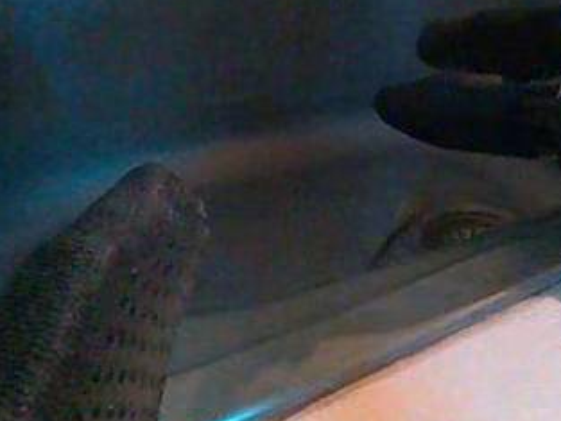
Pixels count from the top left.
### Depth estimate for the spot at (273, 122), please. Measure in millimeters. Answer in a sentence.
The camera sees the spot at (273, 122) at a depth of 573 mm.

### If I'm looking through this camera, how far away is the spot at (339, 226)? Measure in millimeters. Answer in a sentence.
From the lens, the spot at (339, 226) is about 523 mm away.

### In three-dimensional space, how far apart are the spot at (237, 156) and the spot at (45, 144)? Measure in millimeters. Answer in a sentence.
In the real scene, the spot at (237, 156) and the spot at (45, 144) are separated by 139 mm, point to point.

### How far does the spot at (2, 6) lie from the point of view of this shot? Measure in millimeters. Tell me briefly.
The depth of the spot at (2, 6) is 452 mm.

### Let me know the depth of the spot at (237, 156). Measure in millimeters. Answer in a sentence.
The z-distance from the camera to the spot at (237, 156) is 560 mm.

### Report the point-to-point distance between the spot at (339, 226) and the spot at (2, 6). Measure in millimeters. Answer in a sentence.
The estimated distance from the spot at (2, 6) to the spot at (339, 226) is 264 mm.

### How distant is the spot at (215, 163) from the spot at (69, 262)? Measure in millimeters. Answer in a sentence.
As the crow flies, the spot at (69, 262) to the spot at (215, 163) is 480 mm.

